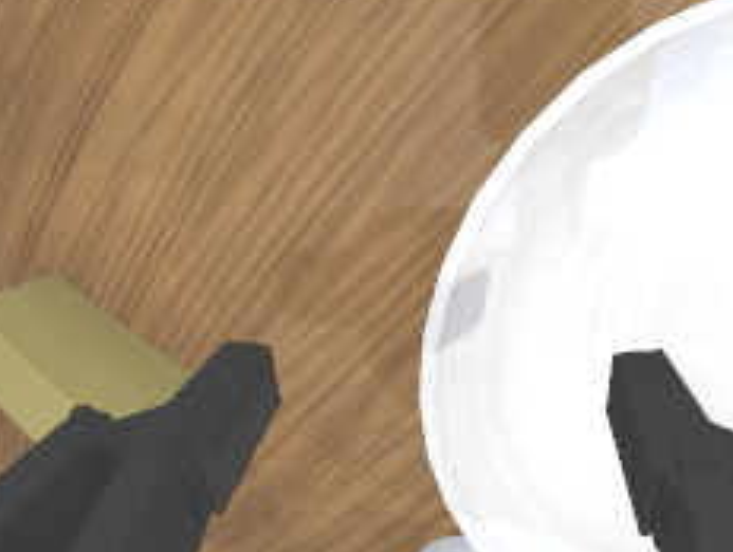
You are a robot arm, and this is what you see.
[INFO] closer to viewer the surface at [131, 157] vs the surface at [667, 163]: The surface at [667, 163]
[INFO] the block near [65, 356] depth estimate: 19 centimetres
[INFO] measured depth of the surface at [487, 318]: 13 centimetres
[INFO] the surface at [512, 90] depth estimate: 14 centimetres
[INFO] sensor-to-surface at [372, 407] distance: 18 centimetres
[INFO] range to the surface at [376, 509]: 20 centimetres
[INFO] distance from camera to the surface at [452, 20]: 14 centimetres
